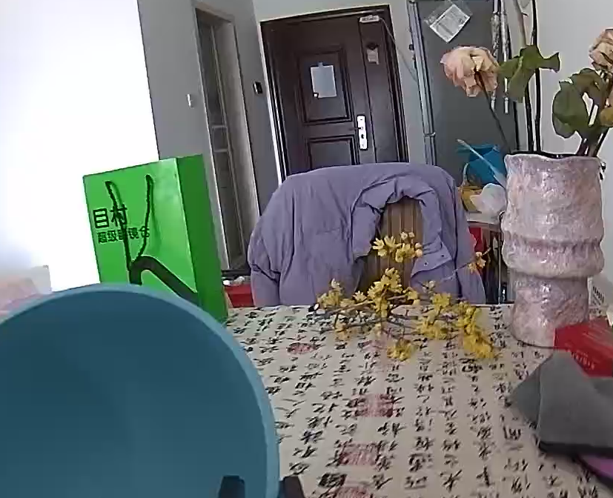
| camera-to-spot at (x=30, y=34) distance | 2940 millimeters |
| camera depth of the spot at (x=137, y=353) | 178 millimeters |
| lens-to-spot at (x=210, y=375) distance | 167 millimeters |
